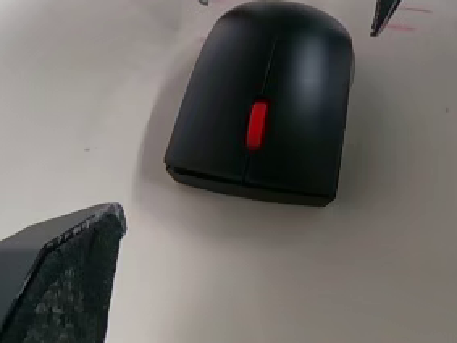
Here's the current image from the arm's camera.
The span of the black mouse at column 262, row 120 from edge to edge is 2.3 inches.
